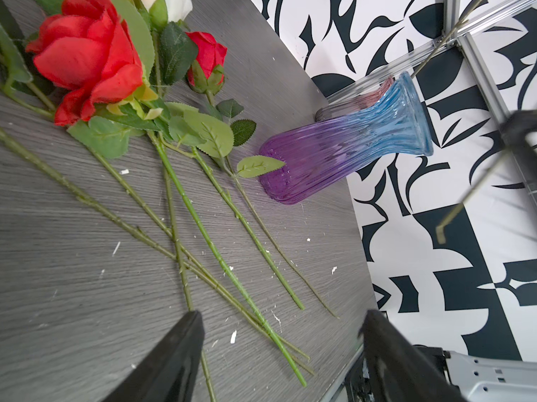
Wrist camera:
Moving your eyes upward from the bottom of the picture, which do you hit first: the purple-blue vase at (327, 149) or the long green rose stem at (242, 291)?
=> the long green rose stem
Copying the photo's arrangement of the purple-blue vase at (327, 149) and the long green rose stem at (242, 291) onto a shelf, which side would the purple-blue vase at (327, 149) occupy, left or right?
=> right
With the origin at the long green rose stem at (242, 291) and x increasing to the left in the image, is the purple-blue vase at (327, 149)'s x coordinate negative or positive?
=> negative
